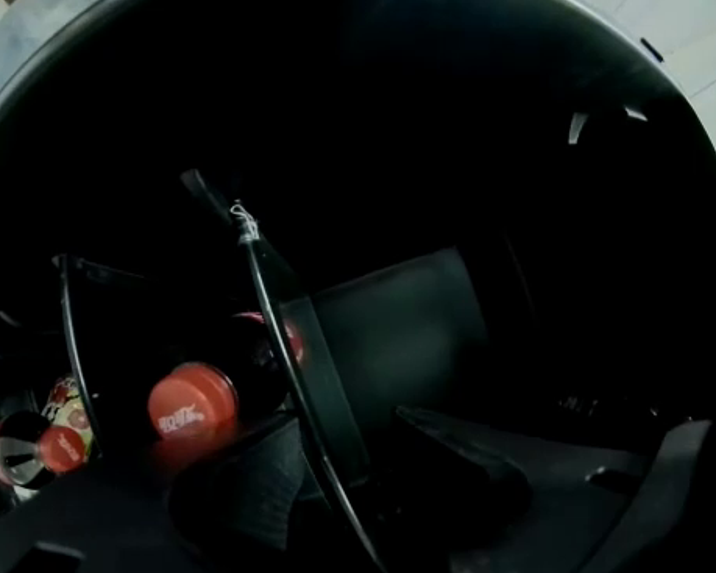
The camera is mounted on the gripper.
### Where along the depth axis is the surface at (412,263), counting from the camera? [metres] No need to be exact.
0.35

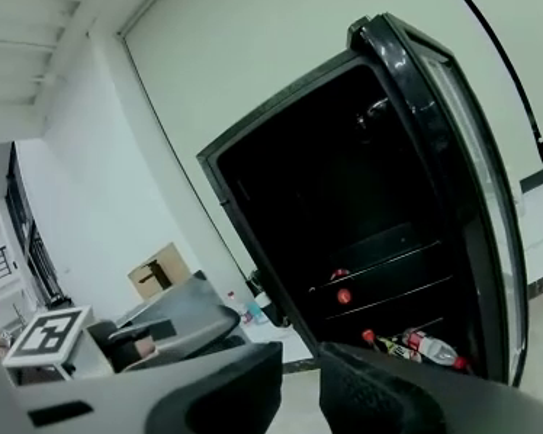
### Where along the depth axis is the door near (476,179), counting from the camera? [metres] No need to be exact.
0.22

